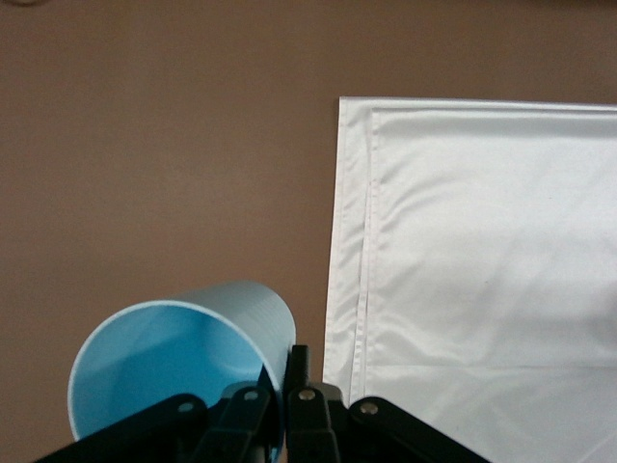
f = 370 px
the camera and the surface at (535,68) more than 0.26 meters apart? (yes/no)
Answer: Yes
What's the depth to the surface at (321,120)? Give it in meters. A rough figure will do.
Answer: 0.51 meters
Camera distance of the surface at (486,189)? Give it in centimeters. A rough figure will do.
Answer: 51 centimeters
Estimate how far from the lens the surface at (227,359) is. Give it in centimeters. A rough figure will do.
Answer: 21 centimeters
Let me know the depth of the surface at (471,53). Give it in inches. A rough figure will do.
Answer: 20 inches
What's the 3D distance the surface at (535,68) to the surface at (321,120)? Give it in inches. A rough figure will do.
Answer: 12 inches
